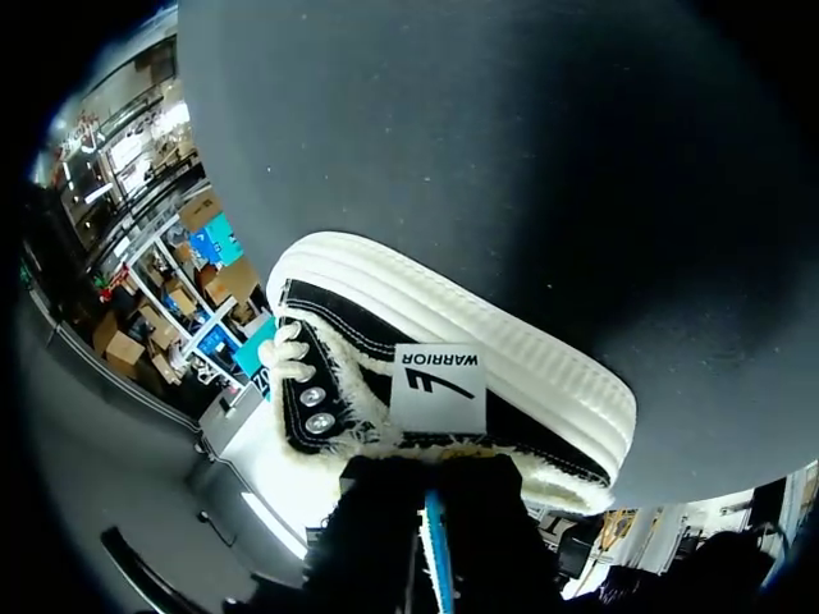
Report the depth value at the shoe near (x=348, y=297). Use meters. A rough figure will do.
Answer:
Approximately 0.13 m.
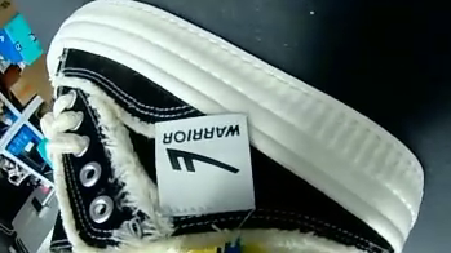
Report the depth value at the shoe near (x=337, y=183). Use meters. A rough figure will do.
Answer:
Approximately 0.09 m.
